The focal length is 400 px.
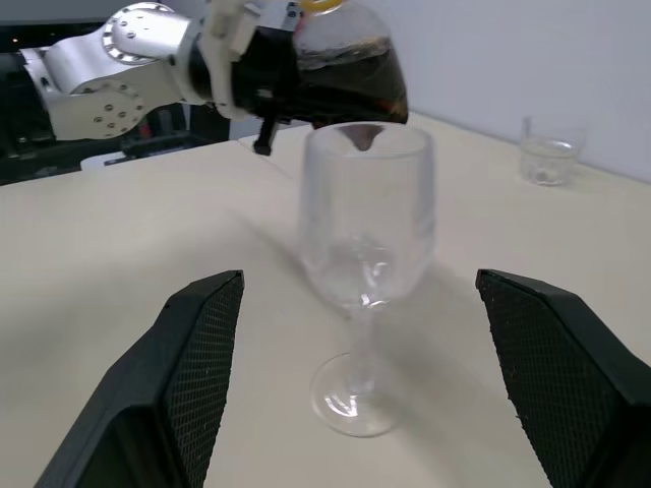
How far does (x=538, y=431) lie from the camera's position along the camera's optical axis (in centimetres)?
7.5

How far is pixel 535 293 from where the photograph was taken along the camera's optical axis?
0.255ft

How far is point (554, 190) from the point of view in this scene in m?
0.541

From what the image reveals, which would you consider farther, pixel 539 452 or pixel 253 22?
pixel 253 22

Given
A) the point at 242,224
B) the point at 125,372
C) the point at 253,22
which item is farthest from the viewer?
the point at 242,224

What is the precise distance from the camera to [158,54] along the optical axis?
27.3cm

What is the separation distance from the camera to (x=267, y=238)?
17.32 inches

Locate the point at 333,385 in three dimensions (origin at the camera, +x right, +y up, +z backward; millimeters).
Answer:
(9, -94, -267)

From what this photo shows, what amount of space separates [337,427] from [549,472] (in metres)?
0.186

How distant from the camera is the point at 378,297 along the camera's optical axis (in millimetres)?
217

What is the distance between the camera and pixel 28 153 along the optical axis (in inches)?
11.01

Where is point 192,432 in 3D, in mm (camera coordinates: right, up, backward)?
(-21, -31, -66)

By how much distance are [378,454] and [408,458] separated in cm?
1.7

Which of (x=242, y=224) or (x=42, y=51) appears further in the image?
(x=242, y=224)

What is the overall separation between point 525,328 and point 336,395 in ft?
0.654

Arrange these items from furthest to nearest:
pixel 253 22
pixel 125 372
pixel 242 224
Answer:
pixel 242 224 → pixel 253 22 → pixel 125 372

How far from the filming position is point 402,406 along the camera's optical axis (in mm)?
253

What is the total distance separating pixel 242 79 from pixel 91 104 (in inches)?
4.24

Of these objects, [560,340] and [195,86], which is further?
[195,86]

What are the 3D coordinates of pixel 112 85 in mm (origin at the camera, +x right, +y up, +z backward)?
(-142, 110, -269)

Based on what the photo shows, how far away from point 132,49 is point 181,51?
34 mm

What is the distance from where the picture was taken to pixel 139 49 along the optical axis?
0.891 ft

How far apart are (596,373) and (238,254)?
0.373m
